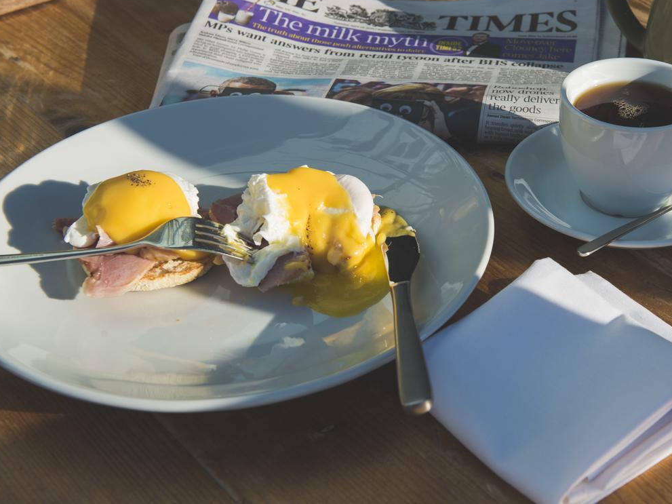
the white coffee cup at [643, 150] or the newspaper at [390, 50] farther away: newspaper
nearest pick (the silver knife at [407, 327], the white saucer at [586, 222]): silver knife
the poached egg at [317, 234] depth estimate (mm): 650
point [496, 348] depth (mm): 587
